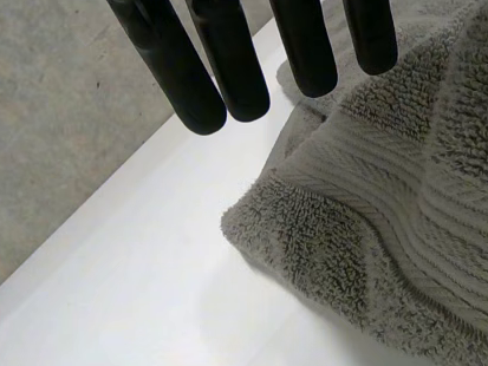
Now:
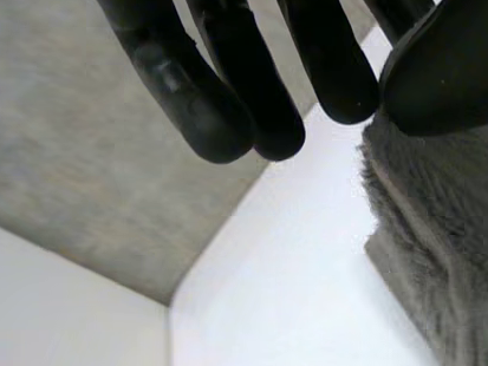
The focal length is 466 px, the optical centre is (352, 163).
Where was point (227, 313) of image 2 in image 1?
[12, 335]
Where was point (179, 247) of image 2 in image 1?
out of view
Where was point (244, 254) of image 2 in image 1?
[54, 269]
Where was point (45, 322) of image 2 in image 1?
out of view
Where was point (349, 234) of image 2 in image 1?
[145, 251]
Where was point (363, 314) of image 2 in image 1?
[124, 340]
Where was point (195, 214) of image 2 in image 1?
[15, 221]
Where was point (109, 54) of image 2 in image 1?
out of view
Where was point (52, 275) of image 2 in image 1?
out of view
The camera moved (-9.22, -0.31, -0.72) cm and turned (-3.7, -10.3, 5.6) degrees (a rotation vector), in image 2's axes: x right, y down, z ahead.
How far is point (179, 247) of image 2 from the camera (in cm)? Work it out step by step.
In image 1: out of view, so can't triangulate
Estimated depth ≈ 71.8 cm
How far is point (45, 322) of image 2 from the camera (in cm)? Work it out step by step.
In image 1: out of view, so can't triangulate
Estimated depth ≈ 51.7 cm
